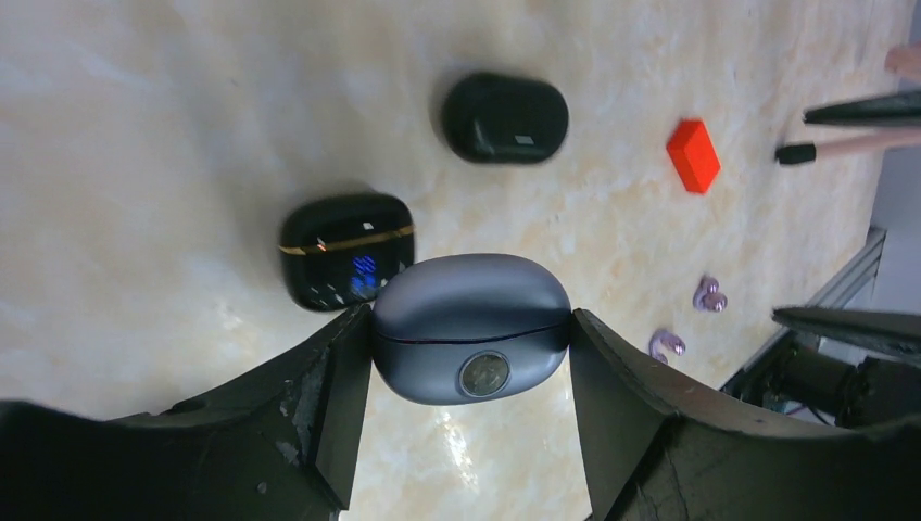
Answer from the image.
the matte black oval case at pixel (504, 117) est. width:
3.7 centimeters
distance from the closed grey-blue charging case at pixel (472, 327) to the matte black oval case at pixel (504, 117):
10.3 centimeters
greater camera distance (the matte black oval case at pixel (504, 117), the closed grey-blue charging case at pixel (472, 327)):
the matte black oval case
